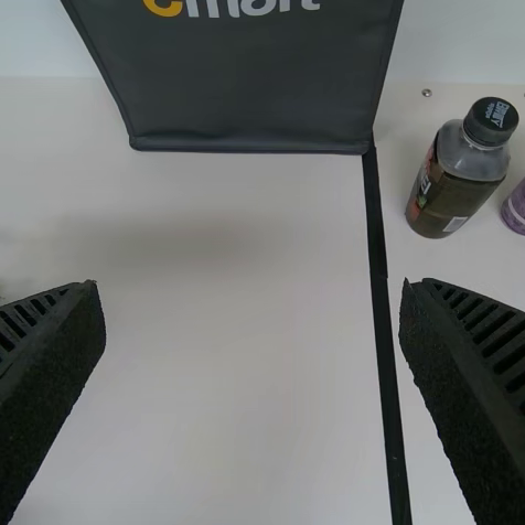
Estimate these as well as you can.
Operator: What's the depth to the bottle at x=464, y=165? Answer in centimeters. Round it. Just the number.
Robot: 38
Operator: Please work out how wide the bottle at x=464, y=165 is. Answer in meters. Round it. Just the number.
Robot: 0.07
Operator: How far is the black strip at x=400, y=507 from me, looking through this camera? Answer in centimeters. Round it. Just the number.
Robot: 38
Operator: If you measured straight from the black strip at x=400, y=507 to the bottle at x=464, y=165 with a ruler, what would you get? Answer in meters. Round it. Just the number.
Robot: 0.31
